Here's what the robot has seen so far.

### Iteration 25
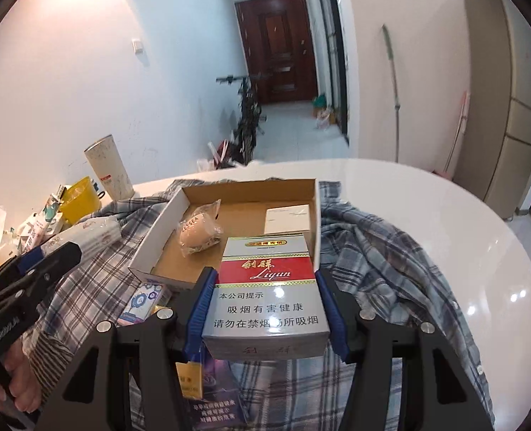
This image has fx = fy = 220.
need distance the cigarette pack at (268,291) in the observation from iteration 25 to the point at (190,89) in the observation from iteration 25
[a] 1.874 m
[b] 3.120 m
[a]

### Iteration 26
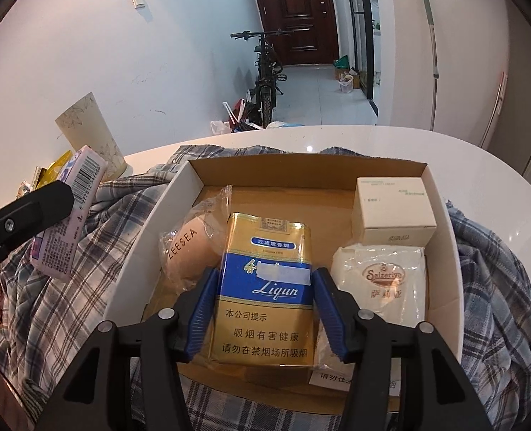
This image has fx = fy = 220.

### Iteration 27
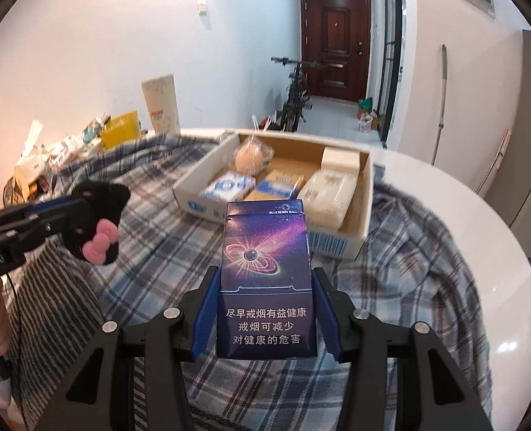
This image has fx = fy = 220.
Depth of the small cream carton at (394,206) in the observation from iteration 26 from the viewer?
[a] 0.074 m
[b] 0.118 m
[b]
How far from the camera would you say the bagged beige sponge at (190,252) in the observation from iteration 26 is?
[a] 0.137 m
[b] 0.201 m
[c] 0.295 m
[a]
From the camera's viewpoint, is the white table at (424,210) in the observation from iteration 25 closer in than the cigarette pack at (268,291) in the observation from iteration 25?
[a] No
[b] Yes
[a]
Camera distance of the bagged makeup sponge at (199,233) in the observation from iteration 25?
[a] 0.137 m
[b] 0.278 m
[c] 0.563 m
[b]
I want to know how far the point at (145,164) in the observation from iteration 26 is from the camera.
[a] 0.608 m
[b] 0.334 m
[b]
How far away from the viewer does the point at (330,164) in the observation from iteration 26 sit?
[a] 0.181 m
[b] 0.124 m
[a]
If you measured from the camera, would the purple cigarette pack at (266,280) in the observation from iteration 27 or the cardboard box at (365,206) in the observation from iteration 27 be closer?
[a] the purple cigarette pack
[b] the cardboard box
[a]
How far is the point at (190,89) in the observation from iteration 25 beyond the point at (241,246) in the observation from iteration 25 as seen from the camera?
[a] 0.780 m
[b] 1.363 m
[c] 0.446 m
[b]
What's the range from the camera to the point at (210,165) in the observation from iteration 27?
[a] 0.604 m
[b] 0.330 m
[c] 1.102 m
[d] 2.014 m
[b]
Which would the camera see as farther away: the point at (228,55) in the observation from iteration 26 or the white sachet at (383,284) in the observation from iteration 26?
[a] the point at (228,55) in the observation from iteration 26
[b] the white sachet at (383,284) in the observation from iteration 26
[a]
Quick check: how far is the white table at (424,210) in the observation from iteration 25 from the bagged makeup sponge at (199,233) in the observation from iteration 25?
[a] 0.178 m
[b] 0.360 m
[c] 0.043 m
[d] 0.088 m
[b]
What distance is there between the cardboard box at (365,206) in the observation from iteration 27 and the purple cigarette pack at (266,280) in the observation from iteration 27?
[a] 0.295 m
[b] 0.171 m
[b]
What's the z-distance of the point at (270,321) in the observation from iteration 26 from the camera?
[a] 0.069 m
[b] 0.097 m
[b]
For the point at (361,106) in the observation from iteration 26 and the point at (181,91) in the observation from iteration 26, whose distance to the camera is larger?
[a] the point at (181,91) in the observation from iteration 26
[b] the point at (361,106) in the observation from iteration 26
[b]
